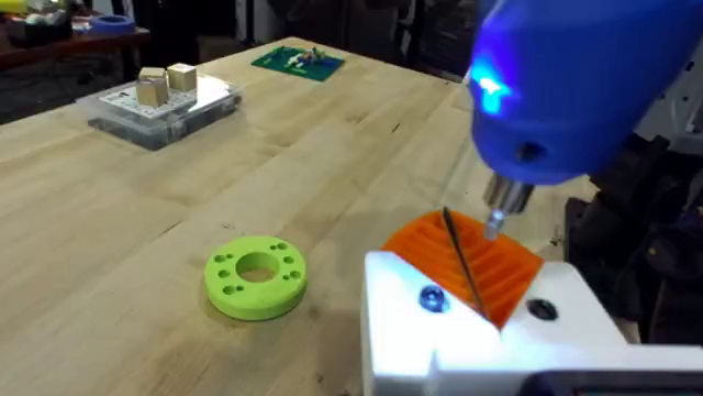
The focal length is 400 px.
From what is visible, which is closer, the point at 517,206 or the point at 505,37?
the point at 505,37

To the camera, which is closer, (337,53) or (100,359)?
(100,359)

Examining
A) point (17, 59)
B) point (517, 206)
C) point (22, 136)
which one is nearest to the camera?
point (517, 206)

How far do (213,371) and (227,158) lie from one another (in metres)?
0.296

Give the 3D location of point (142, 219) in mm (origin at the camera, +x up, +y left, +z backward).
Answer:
(-17, 207, -402)

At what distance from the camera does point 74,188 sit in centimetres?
42.6

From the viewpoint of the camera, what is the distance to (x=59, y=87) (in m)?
2.351

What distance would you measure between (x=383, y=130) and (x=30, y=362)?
1.695ft

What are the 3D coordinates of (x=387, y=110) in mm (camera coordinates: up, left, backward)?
(164, -70, -717)

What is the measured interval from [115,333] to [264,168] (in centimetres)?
26.1

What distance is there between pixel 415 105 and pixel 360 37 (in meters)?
1.173

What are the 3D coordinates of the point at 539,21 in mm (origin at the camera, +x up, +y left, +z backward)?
(36, -38, -79)

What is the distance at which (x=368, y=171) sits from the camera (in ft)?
1.764

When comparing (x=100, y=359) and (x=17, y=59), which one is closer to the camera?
(x=100, y=359)

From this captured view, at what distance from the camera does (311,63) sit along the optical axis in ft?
2.800

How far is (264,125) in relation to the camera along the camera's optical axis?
1.983 feet

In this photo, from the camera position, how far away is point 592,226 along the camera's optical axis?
0.404 metres

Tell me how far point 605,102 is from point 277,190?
1.352ft

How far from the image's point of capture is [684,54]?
0.262 ft

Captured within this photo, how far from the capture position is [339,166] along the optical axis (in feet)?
1.767

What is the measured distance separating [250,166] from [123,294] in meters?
0.224

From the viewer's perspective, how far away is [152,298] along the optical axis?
32.6cm

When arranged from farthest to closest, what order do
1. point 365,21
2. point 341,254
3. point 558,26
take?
1. point 365,21
2. point 341,254
3. point 558,26
